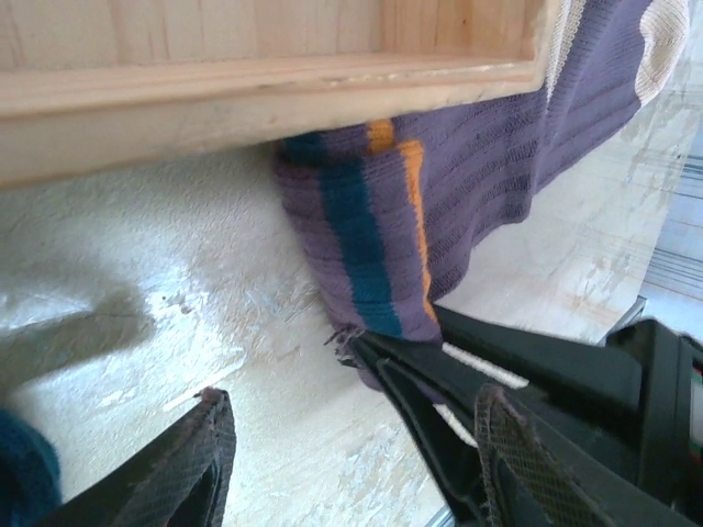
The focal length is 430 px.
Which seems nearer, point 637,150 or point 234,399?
point 234,399

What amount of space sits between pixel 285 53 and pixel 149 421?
0.100 meters

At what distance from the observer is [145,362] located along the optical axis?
0.352ft

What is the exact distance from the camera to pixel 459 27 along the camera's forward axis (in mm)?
97

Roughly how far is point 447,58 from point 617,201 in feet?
0.970

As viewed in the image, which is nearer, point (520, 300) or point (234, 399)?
point (234, 399)

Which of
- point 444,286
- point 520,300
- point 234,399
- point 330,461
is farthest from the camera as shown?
point 520,300

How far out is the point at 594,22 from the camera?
0.534 feet

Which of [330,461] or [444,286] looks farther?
[330,461]

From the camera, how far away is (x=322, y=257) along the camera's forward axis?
11.3 cm

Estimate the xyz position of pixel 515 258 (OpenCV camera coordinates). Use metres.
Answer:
(0.093, -0.001, 0.235)

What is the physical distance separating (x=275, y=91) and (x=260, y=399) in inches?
4.39

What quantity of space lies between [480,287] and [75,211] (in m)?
0.182

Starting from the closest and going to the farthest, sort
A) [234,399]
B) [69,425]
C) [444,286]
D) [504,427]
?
[504,427], [69,425], [234,399], [444,286]

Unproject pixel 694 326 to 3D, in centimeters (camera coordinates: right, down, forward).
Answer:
(43.8, 8.3, 53.3)

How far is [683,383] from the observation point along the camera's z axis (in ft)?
0.396

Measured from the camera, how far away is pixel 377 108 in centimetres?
6.3

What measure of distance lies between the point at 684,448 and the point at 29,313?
15.8cm

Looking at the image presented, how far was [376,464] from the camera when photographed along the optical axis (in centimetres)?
21.0

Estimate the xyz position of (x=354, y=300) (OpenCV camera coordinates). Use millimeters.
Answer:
(2, 11, 117)

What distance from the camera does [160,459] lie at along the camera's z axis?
66mm

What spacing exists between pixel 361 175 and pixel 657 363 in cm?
10.2

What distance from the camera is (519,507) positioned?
76mm
